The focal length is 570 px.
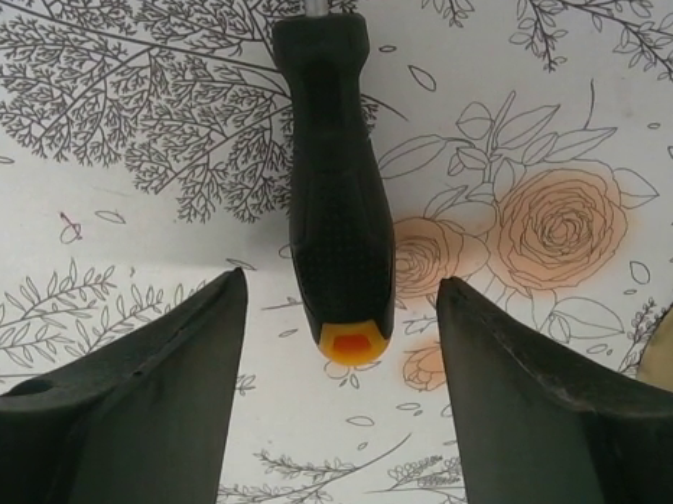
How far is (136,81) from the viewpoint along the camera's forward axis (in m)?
0.134

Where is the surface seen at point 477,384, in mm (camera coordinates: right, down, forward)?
(26, 24, 105)

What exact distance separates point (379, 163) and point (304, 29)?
0.043 m

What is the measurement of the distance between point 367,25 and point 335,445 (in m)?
0.135

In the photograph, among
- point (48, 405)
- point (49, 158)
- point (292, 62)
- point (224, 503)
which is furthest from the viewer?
point (224, 503)

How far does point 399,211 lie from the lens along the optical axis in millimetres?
153

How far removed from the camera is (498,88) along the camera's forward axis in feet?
0.451

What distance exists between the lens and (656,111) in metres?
0.142

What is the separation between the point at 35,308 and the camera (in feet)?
0.536

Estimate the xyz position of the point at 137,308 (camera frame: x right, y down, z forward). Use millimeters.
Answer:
(-57, 16, 165)

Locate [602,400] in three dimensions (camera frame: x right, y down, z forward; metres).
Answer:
(0.032, 0.018, 0.069)

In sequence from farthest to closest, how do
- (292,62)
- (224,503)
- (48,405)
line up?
(224,503) > (292,62) > (48,405)

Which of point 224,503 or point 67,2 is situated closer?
point 67,2

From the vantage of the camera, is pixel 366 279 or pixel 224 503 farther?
pixel 224 503

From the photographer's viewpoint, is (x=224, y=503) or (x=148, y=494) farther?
(x=224, y=503)

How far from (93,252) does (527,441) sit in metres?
0.123

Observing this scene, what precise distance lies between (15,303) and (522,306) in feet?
0.481

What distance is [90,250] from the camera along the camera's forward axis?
0.155 m

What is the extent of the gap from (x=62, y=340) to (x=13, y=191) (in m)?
0.047

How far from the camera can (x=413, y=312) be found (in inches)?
6.66

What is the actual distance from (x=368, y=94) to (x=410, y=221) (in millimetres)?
37

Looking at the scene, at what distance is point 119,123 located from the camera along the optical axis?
13.8 cm

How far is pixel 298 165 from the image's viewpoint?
12.7 centimetres
